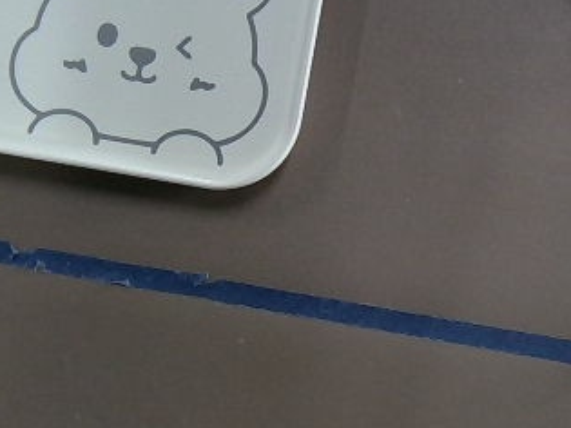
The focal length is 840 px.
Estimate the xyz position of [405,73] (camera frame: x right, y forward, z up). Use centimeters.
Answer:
(5.2, 36.6, 6.1)

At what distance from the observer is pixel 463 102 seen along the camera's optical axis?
1.187 ft

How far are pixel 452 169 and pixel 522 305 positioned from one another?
6.6cm

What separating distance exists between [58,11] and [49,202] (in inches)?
3.31

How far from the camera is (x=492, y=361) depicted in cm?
34.6

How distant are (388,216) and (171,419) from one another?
0.418 feet

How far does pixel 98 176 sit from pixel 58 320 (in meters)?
0.064

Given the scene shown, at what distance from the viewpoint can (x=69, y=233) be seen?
1.230 ft

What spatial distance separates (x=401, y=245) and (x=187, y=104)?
111mm

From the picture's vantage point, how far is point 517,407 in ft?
1.124

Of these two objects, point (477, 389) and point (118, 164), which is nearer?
point (477, 389)

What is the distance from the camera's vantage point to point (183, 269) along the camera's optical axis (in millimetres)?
367

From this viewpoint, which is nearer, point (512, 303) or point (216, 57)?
point (512, 303)

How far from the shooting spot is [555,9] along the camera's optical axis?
1.188ft

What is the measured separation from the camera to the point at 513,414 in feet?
1.124

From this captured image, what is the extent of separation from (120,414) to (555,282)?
194 mm

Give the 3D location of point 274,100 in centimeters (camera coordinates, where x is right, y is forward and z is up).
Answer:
(-0.4, 37.0, 4.9)

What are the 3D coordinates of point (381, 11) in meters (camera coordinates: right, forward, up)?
(0.042, 0.371, 0.088)

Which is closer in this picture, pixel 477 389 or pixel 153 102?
pixel 477 389

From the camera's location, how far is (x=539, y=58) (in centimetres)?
36.0

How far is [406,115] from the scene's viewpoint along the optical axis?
14.33 inches
